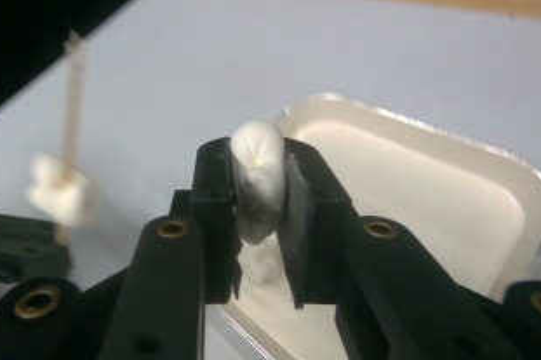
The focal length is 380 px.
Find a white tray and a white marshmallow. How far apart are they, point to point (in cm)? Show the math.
White tray: at (425, 178), depth ≈ 21.1 cm
White marshmallow: at (256, 140), depth ≈ 10.3 cm
Difference across the image ≈ 10.8 cm
Depth difference = 21.1 - 10.3 = 10.8 cm
Total distance = √(difference across the image² + depth difference²) = √(10.8² + 10.8²) = 15.3 cm
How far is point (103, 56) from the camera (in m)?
0.432
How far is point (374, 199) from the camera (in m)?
0.214
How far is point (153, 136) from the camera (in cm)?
31.5
